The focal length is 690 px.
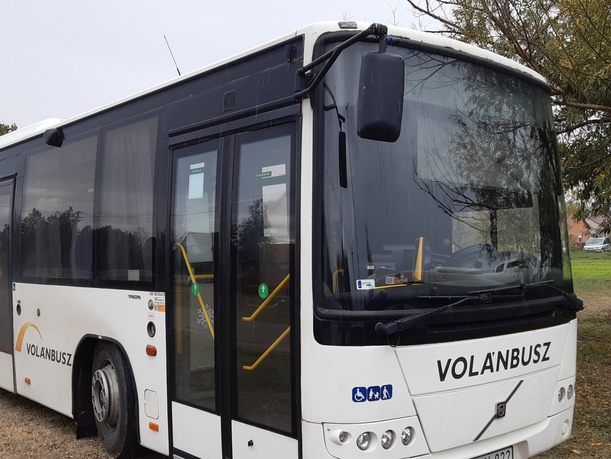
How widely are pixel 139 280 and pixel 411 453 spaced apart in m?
2.77

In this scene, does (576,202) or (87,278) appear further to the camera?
(576,202)

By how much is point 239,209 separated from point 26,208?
4087 millimetres

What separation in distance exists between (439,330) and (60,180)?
4673mm

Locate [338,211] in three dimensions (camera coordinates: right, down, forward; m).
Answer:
(0.19, -0.10, 4.08)

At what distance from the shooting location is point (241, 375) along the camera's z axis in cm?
461

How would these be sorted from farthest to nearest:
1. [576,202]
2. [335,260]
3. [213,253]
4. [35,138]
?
1. [576,202]
2. [35,138]
3. [213,253]
4. [335,260]

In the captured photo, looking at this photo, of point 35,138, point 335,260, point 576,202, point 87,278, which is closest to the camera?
point 335,260

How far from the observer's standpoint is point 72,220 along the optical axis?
6870 mm

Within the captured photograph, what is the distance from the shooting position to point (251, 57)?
4863mm

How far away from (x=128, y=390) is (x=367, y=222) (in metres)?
2.99

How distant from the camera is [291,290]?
426 cm

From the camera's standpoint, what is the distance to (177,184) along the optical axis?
546cm

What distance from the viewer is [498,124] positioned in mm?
4929

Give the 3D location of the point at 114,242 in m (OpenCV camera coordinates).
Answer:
(-1.73, 0.12, 6.19)

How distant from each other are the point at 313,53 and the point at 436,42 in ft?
2.85

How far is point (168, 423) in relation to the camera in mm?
5345

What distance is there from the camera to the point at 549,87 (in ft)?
18.4

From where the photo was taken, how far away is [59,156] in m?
7.30

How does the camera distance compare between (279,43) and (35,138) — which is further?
(35,138)

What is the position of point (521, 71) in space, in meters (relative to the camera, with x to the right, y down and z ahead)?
(1.58, -1.15, 5.25)

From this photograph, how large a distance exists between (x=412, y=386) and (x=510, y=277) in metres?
1.13

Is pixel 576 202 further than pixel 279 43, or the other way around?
pixel 576 202
